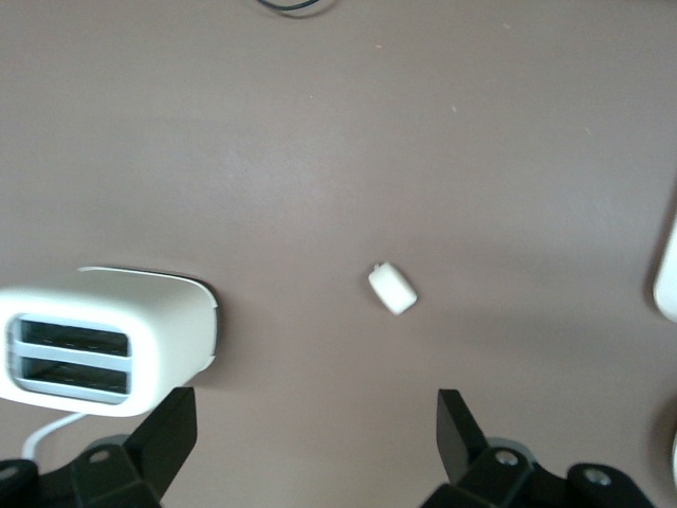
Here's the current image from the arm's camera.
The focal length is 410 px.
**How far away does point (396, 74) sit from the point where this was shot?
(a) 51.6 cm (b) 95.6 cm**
a

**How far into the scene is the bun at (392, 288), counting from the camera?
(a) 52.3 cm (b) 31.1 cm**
a

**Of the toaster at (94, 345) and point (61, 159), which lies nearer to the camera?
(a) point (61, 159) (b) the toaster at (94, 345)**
b

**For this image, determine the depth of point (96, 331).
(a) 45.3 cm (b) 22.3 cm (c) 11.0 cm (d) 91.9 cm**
a

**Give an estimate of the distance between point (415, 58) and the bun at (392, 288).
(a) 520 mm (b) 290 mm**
b

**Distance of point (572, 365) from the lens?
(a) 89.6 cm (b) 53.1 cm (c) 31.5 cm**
b

